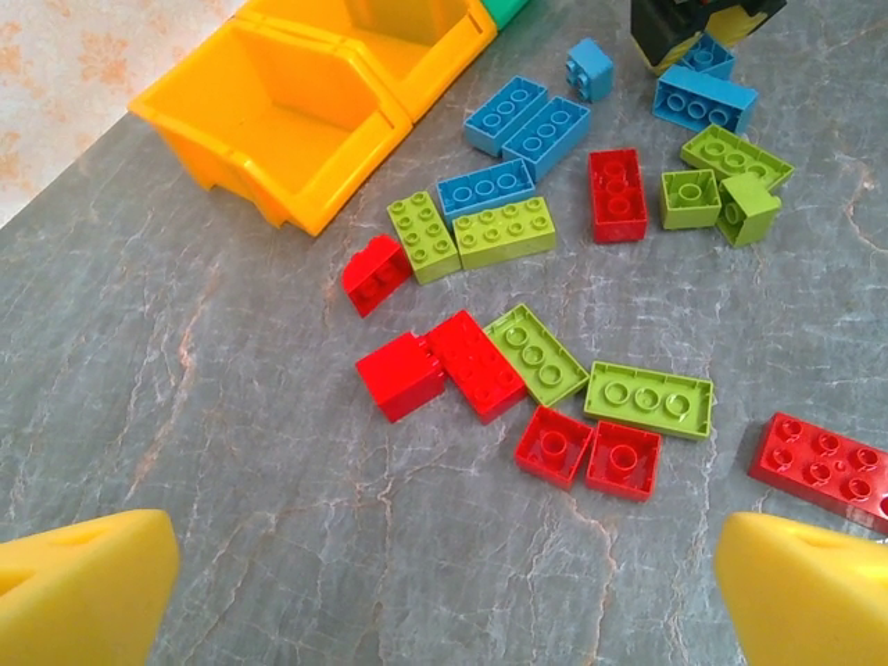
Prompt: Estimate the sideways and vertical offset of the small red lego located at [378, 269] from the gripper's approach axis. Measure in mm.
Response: 44 millimetres to the left, 45 millimetres down

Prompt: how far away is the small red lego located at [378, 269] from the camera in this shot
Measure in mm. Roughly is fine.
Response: Approximately 354 millimetres

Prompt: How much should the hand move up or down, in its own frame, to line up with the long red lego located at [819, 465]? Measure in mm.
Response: 97 millimetres down

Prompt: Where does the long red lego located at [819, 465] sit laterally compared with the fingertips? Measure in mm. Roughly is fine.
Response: 179 millimetres to the right

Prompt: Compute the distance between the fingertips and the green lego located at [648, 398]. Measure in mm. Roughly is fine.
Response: Approximately 238 millimetres

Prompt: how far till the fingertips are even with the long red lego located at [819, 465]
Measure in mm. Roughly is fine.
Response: Approximately 138 millimetres

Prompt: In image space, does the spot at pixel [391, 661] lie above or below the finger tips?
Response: Below

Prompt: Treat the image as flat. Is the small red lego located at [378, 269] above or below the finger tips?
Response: Above

